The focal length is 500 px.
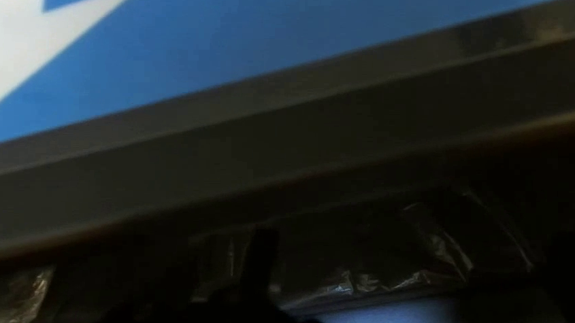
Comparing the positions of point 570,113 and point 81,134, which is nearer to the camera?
point 570,113

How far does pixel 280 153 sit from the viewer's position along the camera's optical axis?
0.09 m

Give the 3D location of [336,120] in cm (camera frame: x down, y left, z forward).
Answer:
(-0.8, -0.9, 9.3)

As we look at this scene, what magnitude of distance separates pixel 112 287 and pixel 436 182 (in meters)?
0.31

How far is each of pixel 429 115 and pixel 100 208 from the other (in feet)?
0.22

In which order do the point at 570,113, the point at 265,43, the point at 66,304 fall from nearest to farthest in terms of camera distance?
the point at 570,113
the point at 265,43
the point at 66,304

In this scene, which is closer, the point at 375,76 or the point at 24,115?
the point at 375,76

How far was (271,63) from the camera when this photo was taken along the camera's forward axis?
0.10 m

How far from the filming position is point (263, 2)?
4.15 inches

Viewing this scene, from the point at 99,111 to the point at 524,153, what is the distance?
0.09 m

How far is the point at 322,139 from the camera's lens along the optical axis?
0.09 m

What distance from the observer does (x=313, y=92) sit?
96 mm

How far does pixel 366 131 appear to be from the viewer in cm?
9.1

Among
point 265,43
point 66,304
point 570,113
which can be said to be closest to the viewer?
point 570,113

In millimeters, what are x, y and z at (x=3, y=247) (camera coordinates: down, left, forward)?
(18, 59, 109)

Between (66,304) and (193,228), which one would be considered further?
(66,304)

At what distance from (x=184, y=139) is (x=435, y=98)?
0.161 ft

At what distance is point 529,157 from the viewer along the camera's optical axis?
87mm

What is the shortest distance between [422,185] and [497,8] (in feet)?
0.12

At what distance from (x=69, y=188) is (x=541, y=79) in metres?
0.09

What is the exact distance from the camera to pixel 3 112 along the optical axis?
117mm

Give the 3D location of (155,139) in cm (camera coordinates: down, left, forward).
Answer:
(-0.4, 2.6, 10.3)

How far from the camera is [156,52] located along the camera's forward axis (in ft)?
0.36
